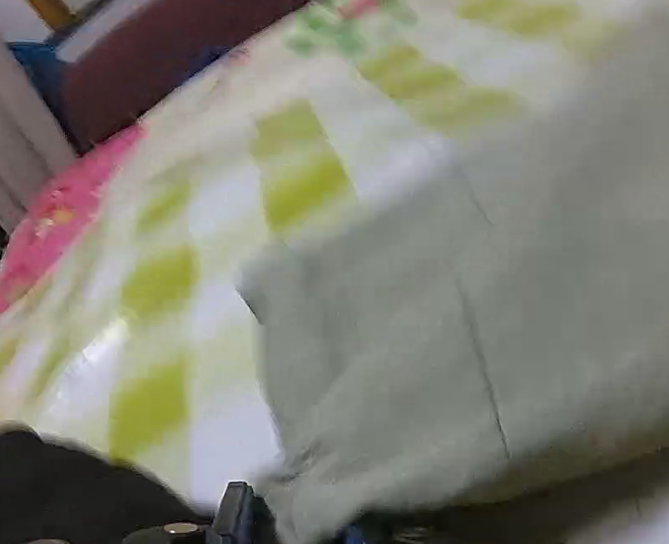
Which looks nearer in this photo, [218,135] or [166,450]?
[166,450]

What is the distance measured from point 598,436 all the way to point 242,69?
94.0 cm

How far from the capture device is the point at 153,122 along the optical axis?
1.107 meters

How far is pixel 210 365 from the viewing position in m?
0.286

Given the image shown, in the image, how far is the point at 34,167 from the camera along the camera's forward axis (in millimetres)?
2086

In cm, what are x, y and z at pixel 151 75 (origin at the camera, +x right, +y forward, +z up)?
(-63.0, 206.9, 71.4)

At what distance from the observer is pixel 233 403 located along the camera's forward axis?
256mm

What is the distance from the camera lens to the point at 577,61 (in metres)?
0.339

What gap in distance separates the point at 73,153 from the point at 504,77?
2034 millimetres

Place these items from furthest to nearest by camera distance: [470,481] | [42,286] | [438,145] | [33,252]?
[33,252]
[42,286]
[438,145]
[470,481]

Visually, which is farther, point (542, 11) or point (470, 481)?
point (542, 11)

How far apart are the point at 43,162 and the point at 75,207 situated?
54.25 inches

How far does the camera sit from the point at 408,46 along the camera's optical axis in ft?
1.811

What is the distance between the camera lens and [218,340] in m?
0.298

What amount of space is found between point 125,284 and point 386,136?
0.651 ft

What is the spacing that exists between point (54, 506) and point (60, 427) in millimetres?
121

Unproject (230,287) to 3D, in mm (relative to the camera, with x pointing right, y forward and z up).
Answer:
(-56, 333, -8)

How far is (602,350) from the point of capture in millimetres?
130

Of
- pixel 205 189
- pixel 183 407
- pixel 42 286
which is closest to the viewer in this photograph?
pixel 183 407

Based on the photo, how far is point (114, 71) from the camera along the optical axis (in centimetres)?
207.7

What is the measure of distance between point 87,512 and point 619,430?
0.602ft

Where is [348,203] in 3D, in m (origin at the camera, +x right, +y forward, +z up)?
(0.007, 0.325, 0.036)

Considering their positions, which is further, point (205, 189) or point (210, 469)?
point (205, 189)
